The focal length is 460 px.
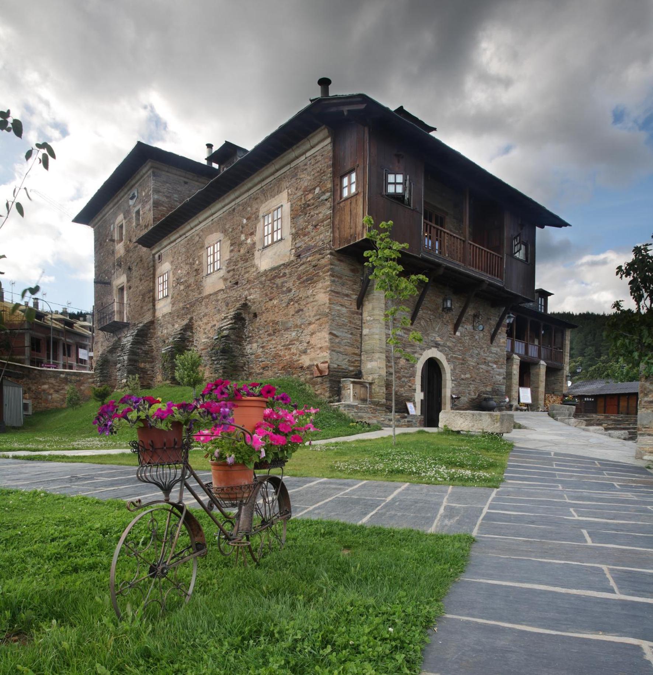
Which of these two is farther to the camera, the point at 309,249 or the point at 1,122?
the point at 309,249

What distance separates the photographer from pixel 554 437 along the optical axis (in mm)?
11406

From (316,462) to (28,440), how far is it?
33.2 ft

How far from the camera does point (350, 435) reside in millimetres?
10570

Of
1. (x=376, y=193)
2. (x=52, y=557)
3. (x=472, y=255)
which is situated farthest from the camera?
(x=472, y=255)

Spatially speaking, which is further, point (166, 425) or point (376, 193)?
point (376, 193)

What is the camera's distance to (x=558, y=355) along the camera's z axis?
1100 inches

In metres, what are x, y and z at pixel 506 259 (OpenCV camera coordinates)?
(6.26, -2.70, 15.89)

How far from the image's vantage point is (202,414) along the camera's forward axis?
2.36 metres

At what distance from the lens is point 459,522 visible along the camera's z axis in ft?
12.3

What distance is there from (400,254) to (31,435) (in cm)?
1310

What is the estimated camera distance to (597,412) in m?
26.9

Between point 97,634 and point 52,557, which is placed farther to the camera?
point 52,557

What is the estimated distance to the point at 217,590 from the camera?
2340mm

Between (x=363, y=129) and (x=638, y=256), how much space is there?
7.98 meters

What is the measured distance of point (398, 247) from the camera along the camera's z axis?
30.3 ft

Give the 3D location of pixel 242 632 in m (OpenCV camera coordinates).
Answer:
(-0.35, 1.24, 1.92)

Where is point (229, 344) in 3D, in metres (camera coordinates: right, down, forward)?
(-3.17, 0.22, 14.99)

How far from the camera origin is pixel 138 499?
205cm

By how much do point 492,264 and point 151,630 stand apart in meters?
15.5

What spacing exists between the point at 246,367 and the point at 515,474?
10.5 meters

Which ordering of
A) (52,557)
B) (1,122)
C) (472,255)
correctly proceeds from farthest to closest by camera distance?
(472,255)
(52,557)
(1,122)

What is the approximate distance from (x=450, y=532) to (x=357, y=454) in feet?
13.7
